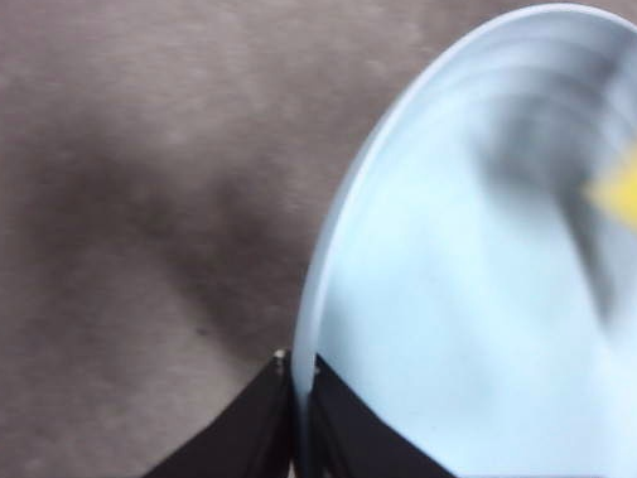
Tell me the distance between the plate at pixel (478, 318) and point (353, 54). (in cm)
22.4
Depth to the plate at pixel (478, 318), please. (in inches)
7.2
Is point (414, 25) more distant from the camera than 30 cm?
Yes.
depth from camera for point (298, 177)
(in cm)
31.7
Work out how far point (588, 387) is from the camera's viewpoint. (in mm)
202
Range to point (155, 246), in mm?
286
